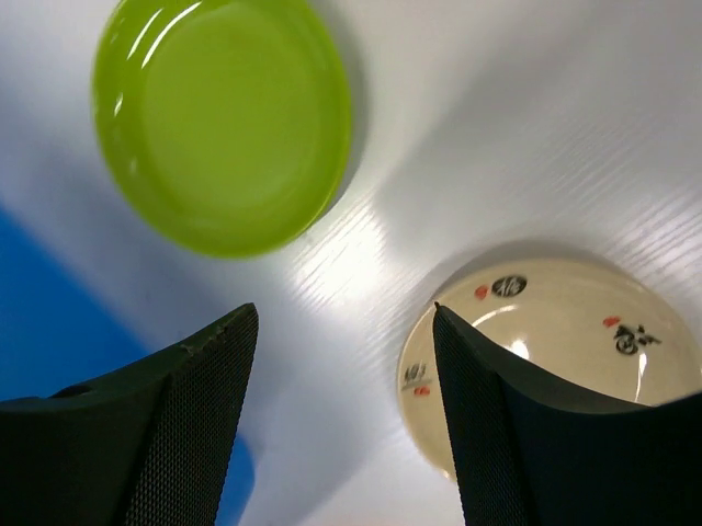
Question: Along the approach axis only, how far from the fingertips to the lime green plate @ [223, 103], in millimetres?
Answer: Approximately 133 millimetres.

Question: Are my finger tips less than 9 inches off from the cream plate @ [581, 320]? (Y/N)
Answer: Y

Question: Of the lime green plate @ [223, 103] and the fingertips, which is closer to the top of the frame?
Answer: The lime green plate @ [223, 103].

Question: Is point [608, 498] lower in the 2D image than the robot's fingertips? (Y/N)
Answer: Y.

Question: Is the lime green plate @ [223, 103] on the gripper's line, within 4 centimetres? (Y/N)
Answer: N

